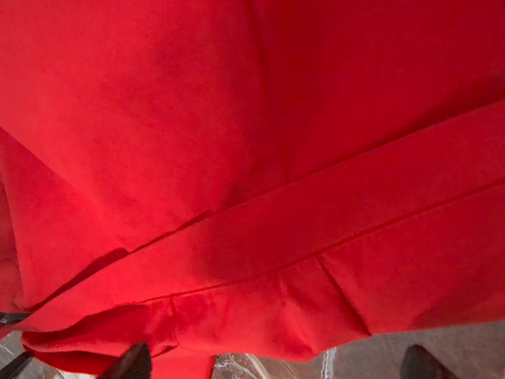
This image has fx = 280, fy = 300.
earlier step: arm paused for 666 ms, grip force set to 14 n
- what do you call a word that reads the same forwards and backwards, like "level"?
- it's called a palindrome.
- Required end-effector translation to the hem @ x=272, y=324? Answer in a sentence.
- You'd move 0.1 cm right, 0.2 cm up and 1.0 cm forward.
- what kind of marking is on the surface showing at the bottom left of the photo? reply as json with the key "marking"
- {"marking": "pale veins"}
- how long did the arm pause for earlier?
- 666 ms
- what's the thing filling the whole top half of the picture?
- it's a piece of red fabric.
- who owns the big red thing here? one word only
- unknown
